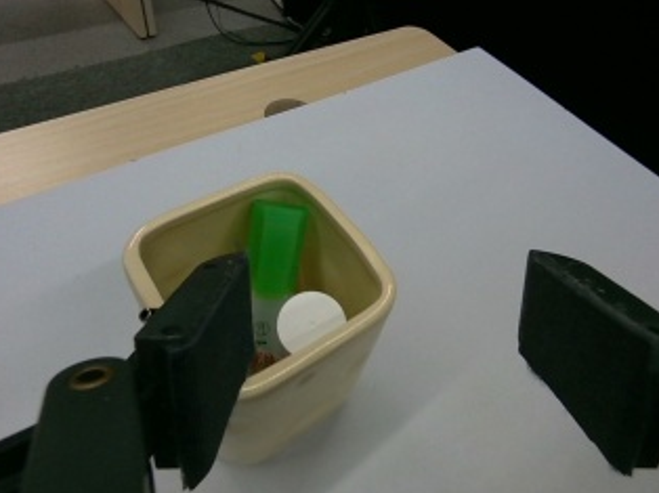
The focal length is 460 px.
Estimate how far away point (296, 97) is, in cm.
45.1
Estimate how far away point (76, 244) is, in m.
0.29
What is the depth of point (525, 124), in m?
0.45
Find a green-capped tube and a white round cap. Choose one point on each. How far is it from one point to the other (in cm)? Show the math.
Green-capped tube: pixel (275, 250), depth ≈ 19.5 cm
White round cap: pixel (311, 319), depth ≈ 17.5 cm
Difference in the image plane ≈ 3.1 cm
Depth difference = 19.5 - 17.5 = 2.0 cm
Straight-line distance = sqrt(difference in the image plane^2 + depth difference^2) = sqrt(3.1^2 + 2.0^2) = 3.7 cm
